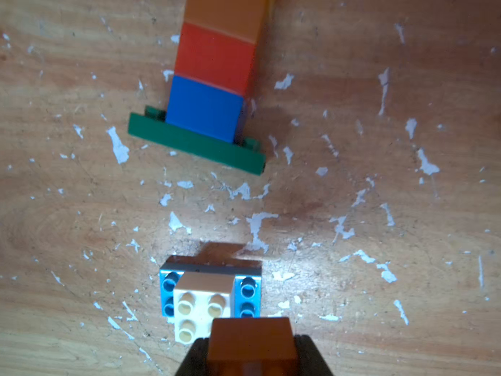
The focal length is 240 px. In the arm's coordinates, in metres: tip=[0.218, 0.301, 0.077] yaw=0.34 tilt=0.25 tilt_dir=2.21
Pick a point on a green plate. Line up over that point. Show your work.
Green plate: at (194, 145)
Spot straight below the gripper: (253, 349)
Gap right in the picture ≈ -0.030 m
Gap up in the picture ≈ 0.073 m
Picture right, in the arm's axes = (cos(yaw), sin(yaw)) = (cos(0.34), sin(0.34)) = (0.943, 0.333)
Picture up, in the arm's axes = (-sin(yaw), cos(yaw)) = (-0.333, 0.943)
Move = gap right × picture right + gap up × picture up = -0.030 × (0.943, 0.333) + 0.073 × (-0.333, 0.943) = (-0.053, 0.059) m
Goal = tip + move = (0.218, 0.301) + (-0.053, 0.059) = (0.165, 0.360) m
Distance to move = √((-0.053)² + 0.059²) = 0.079 m
Already lined up (within 0.02 m)? 0.079 ≥ 0.02, so no
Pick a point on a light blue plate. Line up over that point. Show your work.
Light blue plate: at (167, 296)
Spot straight below the gripper: (253, 349)
Gap right in the picture ≈ -0.059 m
Gap up in the picture ≈ -0.013 m, ignoring height (the point only appears above the landing spot because of the viewpoint)
Picture right, in the arm's axes = (cos(yaw), sin(yaw)) = (cos(0.34), sin(0.34)) = (0.943, 0.333)
Picture up, in the arm's axes = (-sin(yaw), cos(yaw)) = (-0.333, 0.943)
Move = gap right × picture right + gap up × picture up = -0.059 × (0.943, 0.333) + (-0.013) × (-0.333, 0.943) = (-0.051, -0.032) m
Goal = tip + move = (0.218, 0.301) + (-0.051, -0.032) = (0.167, 0.269) m
Distance to move = √((-0.051)² + (-0.032)²) = 0.060 m
Already lined up (within 0.02 m)? 0.060 ≥ 0.02, so no
